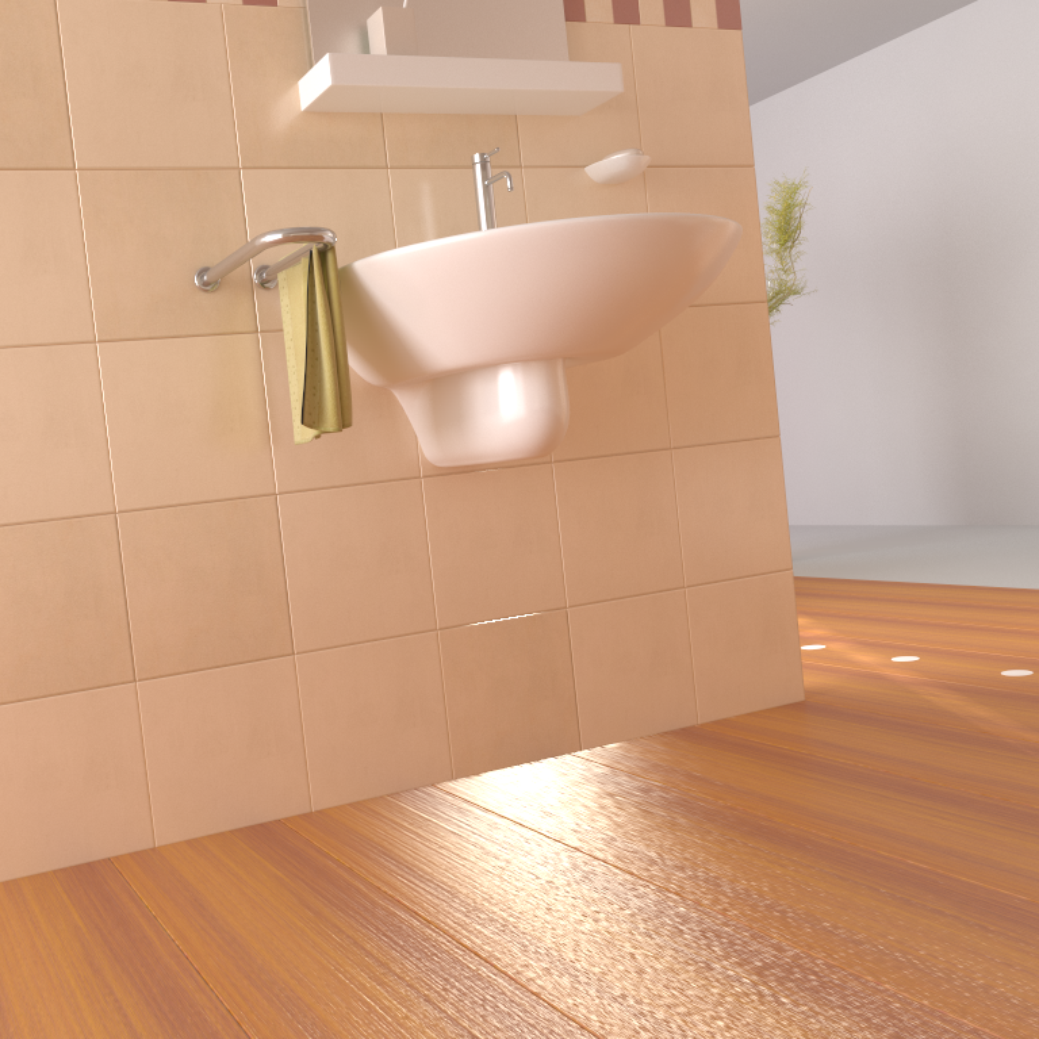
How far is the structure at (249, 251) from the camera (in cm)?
180.3
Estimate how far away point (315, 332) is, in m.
1.784
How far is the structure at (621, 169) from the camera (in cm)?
219.5
